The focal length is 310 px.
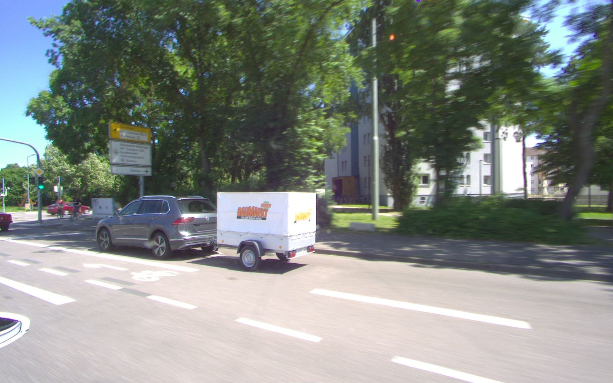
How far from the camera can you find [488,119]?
13.3 metres

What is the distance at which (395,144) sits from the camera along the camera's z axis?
86.6 feet

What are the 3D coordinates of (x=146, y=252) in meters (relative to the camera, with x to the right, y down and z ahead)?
(-4.82, 1.59, 9.38)

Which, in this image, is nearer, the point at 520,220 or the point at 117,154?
the point at 520,220

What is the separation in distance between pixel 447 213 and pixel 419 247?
264 centimetres

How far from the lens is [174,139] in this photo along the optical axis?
19.7 meters

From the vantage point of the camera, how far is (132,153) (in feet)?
58.9

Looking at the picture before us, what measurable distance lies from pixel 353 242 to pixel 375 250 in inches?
55.5

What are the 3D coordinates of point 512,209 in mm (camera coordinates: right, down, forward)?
(7412, 430, 11288)

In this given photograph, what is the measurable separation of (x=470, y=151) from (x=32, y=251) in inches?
562

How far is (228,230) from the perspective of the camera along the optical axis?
7.38 metres

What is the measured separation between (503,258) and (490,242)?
246 cm

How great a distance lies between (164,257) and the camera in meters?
7.98

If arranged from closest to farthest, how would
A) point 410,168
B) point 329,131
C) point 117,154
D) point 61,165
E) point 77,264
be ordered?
point 77,264
point 117,154
point 329,131
point 410,168
point 61,165

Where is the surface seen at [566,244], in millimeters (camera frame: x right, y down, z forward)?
(7353, 1296, 8891)

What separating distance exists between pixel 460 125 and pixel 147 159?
16.7 metres

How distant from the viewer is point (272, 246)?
664cm

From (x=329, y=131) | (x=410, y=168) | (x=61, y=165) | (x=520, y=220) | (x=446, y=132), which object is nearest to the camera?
(x=520, y=220)

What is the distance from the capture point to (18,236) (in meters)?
13.6

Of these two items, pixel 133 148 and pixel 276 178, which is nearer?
pixel 276 178

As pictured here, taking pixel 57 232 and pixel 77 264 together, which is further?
pixel 57 232

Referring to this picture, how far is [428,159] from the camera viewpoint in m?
11.2

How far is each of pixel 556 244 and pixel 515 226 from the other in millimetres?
1083
